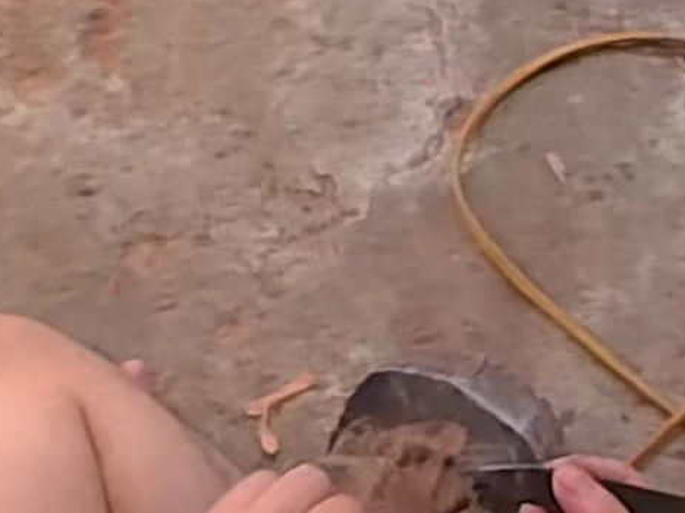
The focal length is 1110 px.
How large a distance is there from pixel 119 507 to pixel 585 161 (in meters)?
0.46

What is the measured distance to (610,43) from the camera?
2.893 feet

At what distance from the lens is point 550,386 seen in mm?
802

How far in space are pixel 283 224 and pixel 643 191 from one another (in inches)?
10.75

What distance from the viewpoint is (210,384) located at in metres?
0.81

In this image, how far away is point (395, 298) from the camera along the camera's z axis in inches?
32.78

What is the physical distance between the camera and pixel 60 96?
88.0 cm

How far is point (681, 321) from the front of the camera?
32.25 inches

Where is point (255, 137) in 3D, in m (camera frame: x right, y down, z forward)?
(-0.070, -0.096, 0.876)

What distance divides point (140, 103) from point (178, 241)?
121 millimetres

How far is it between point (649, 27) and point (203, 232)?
391 millimetres

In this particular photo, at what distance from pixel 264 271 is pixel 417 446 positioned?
0.28 metres

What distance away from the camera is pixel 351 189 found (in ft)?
2.83

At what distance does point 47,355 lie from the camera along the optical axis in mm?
596

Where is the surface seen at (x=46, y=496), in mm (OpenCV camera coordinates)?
(-144, 115, 543)

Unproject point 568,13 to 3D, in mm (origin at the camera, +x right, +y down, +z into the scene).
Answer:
(182, -198, 903)

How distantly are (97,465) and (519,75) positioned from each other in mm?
478

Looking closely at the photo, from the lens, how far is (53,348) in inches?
23.78
